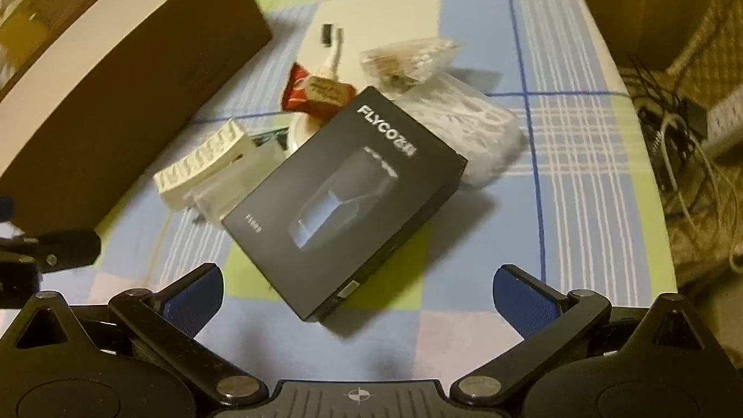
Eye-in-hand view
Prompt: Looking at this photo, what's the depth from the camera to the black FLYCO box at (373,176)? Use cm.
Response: 23.4

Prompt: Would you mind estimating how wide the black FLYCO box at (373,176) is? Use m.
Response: 0.080

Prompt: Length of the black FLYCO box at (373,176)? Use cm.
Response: 12.4

